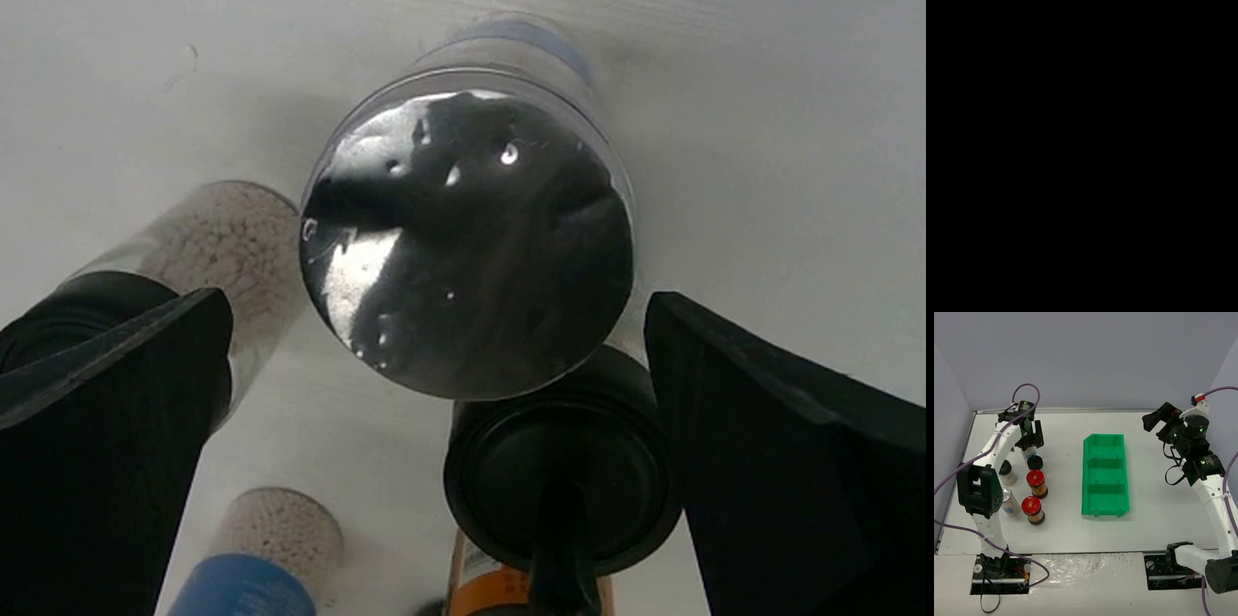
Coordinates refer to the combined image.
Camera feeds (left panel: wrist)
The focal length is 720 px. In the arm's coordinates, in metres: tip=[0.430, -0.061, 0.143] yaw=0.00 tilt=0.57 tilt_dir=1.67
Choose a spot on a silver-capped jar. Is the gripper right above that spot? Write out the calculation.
Silver-capped jar: pixel (467, 239)
Where the gripper would land: (437, 303)
Gap right in the image ~ 0.008 m
Gap up in the image ~ 0.025 m
Image right, in the arm's axes = (cos(yaw), sin(yaw)) = (cos(0.00), sin(0.00)) = (1.000, 0.000)
Image up, in the arm's axes = (-sin(yaw), cos(yaw)) = (0.000, 1.000)
Move = gap right * image right + gap up * image up = 0.008 * (1.000, 0.000) + 0.025 * (0.000, 1.000) = (0.008, 0.025) m
New position = tip + move = (0.430, -0.061) + (0.008, 0.025) = (0.438, -0.036) m
Length of the move = sqrt(0.008**2 + 0.025**2) = 0.026 m
Lined up (within 0.02 m)? 0.026 >= 0.02, so no
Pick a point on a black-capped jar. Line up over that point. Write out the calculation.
Black-capped jar: pixel (561, 475)
Where the gripper would land: (437, 303)
Gap right in the image ~ 0.029 m
Gap up in the image ~ -0.052 m
Image right, in the arm's axes = (cos(yaw), sin(yaw)) = (cos(0.00), sin(0.00)) = (1.000, 0.000)
Image up, in the arm's axes = (-sin(yaw), cos(yaw)) = (0.000, 1.000)
Move = gap right * image right + gap up * image up = 0.029 * (1.000, 0.000) + (-0.052) * (0.000, 1.000) = (0.029, -0.052) m
New position = tip + move = (0.430, -0.061) + (0.029, -0.052) = (0.459, -0.113) m
Length of the move = sqrt(0.029**2 + (-0.052)**2) = 0.060 m
Lined up already (within 0.02 m)? 0.060 >= 0.02, so no
